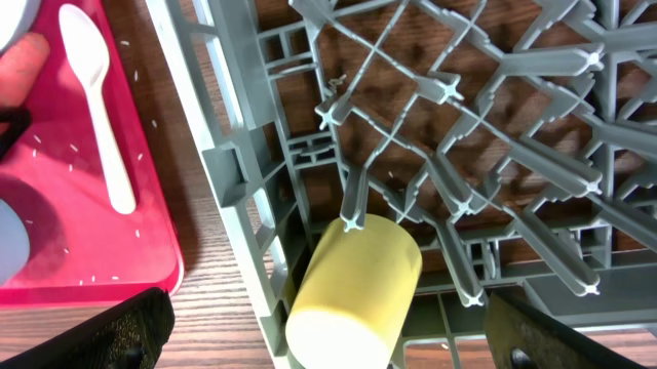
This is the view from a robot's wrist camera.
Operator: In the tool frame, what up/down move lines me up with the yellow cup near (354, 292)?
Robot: Down 5.5 cm.
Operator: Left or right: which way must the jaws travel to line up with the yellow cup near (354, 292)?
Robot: right
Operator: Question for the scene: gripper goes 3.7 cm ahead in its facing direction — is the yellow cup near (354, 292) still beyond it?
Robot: Yes.
